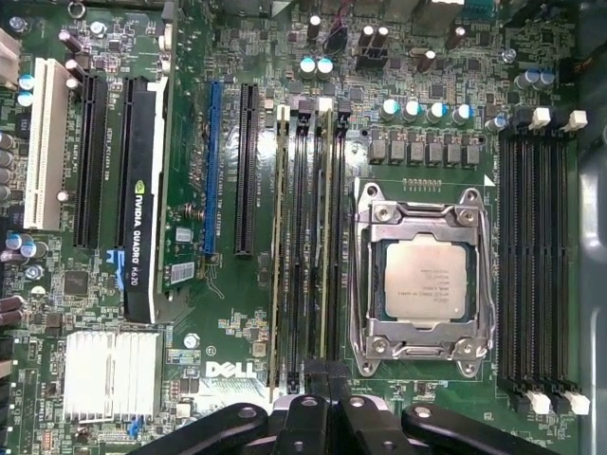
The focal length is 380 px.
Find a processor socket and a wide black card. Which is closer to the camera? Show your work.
Processor socket: pixel (425, 275), depth ≈ 19.7 cm
Wide black card: pixel (142, 190), depth ≈ 13.1 cm
Compare the depths: 13.1 < 19.7
Closer: wide black card
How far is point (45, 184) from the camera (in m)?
0.18
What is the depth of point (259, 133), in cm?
20.4
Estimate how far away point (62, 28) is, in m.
0.20
